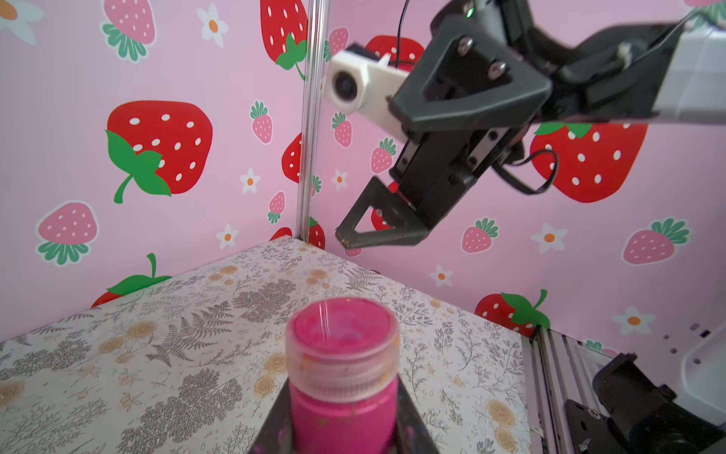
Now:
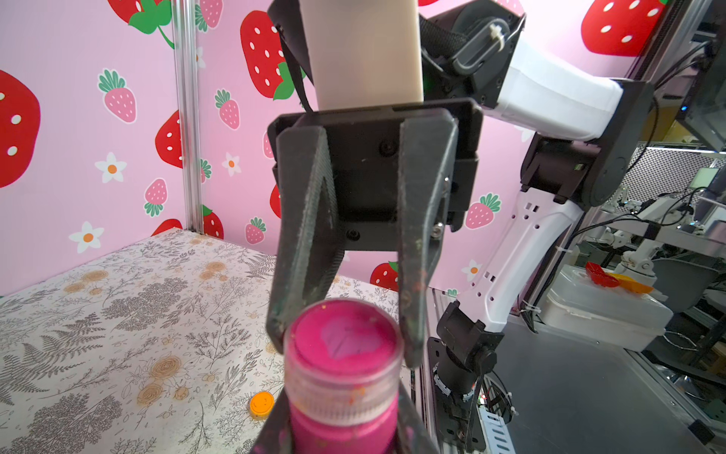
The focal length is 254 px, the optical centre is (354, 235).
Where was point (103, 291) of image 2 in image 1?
[234, 283]
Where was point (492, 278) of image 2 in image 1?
[705, 333]
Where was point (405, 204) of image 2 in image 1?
moved
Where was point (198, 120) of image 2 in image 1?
[315, 140]
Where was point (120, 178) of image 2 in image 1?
[254, 190]
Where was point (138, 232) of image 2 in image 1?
[260, 236]
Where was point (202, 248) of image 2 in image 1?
[307, 256]
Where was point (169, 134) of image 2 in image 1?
[292, 153]
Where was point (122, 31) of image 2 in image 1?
[270, 68]
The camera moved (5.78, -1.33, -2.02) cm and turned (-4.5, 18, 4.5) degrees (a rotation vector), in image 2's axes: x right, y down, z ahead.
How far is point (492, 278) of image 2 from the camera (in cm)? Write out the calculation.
Match in image 1: (705, 333)
Lens distortion: small
Corrected for the turn = (705, 333) rotated by (4.5, -18, -4.5) degrees = (539, 270)
Disparity in x = 539 − 492 = 47 px
Pixels from centre = 539 − 354 = 185 px
Depth = (focal length × move right − pixels from centre × move ahead) / disparity = (254 × 5.78 − 185 × (-2.02)) / 47 = (1468.12 − (-373.7)) / 47 = 1841.82 / 47 = 39.2 cm
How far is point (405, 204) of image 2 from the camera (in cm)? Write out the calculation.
Match in image 1: it moved, so can't triangulate
Estimated depth ≈ 8.9 cm
